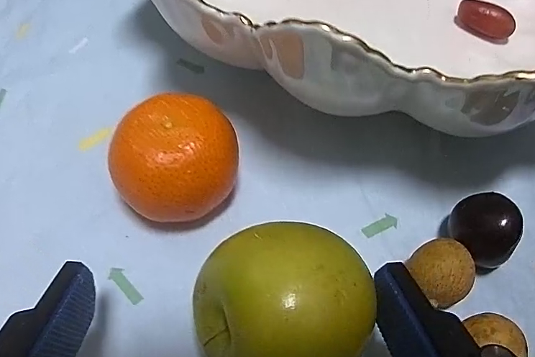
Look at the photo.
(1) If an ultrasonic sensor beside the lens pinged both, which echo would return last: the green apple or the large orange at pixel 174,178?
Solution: the large orange
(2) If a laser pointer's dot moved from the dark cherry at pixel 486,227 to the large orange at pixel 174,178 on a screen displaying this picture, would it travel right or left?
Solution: left
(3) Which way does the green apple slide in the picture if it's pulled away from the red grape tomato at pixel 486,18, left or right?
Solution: left
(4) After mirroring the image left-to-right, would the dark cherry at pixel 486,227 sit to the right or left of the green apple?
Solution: left
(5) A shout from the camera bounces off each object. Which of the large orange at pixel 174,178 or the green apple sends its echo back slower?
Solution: the large orange
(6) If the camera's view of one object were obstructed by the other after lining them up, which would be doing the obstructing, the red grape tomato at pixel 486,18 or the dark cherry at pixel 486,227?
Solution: the dark cherry
